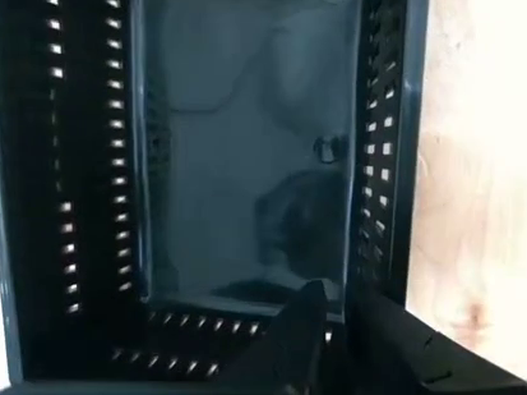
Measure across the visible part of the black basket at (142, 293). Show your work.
Actual size ~ 11.5 cm
Edges: (0, 216), (410, 216)
Size in the image = 410 - 0 = 410 px
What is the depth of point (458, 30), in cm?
14.1
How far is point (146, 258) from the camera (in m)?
0.176
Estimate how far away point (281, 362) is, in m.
0.063
